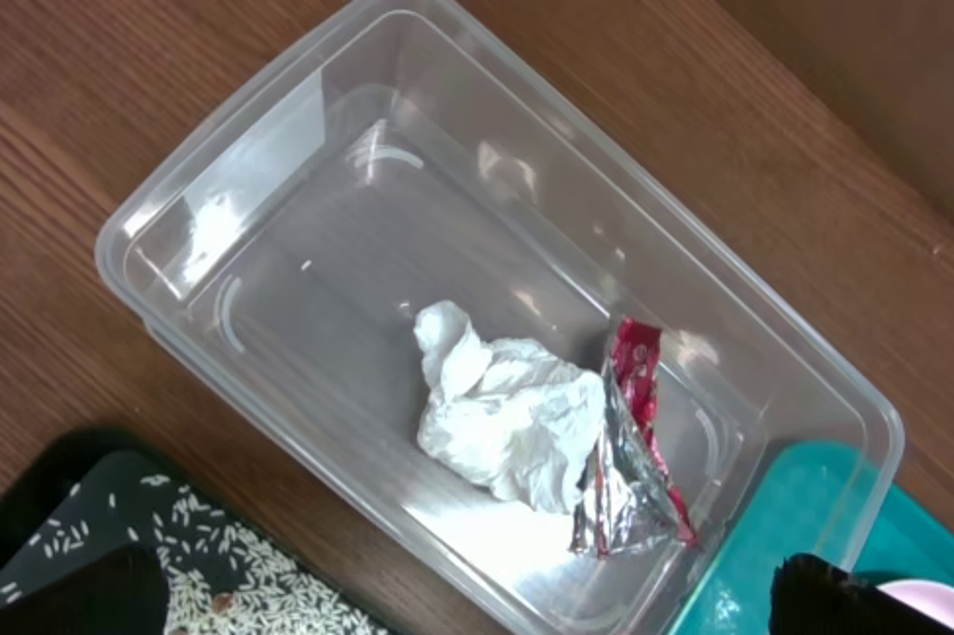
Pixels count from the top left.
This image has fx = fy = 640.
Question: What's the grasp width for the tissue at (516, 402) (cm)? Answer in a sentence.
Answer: That'd be about 9.0 centimeters.

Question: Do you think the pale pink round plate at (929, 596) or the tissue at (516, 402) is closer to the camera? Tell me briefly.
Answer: The tissue, by the look of it.

